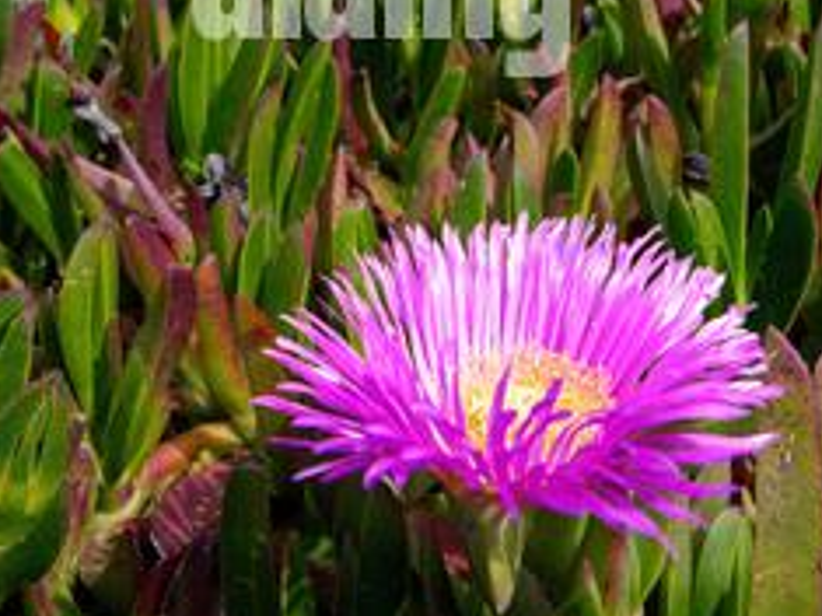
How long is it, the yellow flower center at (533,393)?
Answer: about 3 cm
